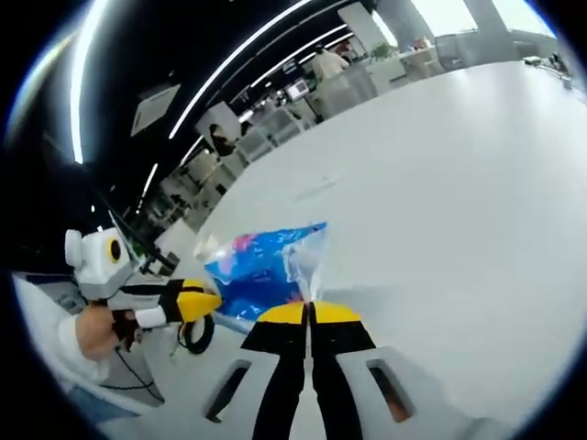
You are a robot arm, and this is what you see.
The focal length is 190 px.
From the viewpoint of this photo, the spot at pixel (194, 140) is 4419 mm away.
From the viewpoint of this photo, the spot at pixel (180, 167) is 4486 mm away.
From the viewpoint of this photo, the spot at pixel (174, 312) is 139 mm away.
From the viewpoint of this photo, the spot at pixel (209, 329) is 283 mm away.
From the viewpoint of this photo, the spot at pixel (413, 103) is 463 mm away.
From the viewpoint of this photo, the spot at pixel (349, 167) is 407 mm away.
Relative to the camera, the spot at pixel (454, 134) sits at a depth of 263 mm.
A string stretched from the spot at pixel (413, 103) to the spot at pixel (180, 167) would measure 5601 mm.
